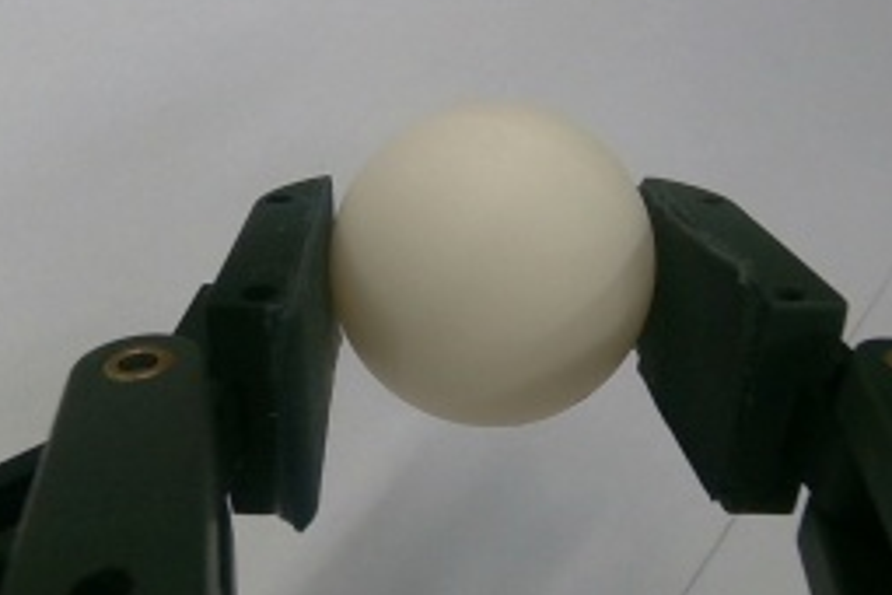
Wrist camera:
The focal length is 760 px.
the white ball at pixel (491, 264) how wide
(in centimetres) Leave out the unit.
4.3
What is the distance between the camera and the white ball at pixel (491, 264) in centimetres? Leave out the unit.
9.7
